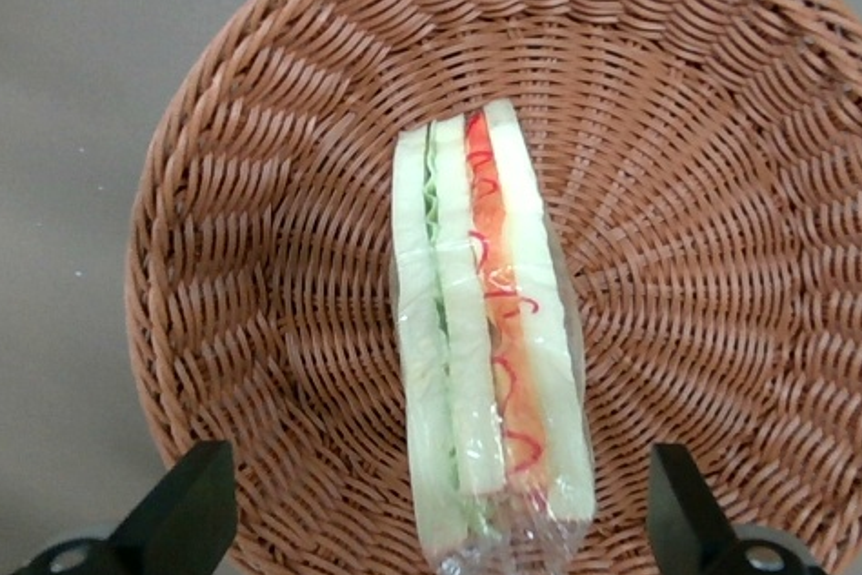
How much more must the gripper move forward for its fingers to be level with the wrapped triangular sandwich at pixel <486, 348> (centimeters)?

Around 3.9 cm

